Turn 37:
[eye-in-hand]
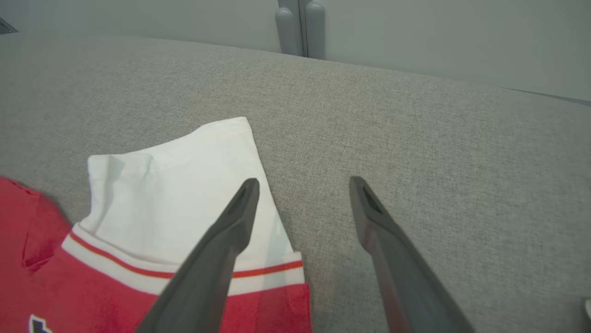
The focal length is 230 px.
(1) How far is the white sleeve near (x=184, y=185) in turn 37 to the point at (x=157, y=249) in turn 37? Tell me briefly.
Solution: Close to 0.046 m.
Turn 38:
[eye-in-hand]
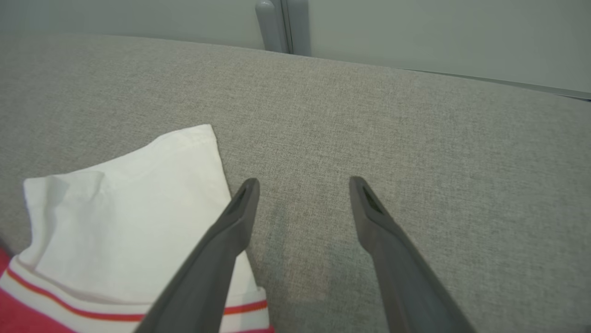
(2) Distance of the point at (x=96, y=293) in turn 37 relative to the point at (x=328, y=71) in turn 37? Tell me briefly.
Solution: 0.242 m
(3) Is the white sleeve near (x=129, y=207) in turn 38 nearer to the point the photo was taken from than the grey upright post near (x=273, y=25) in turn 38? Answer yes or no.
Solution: yes
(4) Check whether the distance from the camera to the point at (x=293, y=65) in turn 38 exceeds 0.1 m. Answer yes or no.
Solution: yes
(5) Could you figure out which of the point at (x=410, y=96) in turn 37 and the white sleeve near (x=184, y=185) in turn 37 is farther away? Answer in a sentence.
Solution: The point at (x=410, y=96) in turn 37 is farther.
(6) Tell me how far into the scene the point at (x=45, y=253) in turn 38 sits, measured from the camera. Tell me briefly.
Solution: 0.137 m.
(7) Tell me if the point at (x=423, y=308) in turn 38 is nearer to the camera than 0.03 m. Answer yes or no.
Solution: no
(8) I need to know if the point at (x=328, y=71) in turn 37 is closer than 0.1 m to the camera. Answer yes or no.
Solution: no
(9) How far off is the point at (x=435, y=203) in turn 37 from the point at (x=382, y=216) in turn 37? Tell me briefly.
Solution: 0.097 m or so.
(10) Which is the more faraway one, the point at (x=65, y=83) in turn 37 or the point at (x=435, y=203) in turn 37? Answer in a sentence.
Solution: The point at (x=65, y=83) in turn 37 is deeper.
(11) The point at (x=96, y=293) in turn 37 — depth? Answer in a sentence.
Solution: Its depth is about 0.135 m.
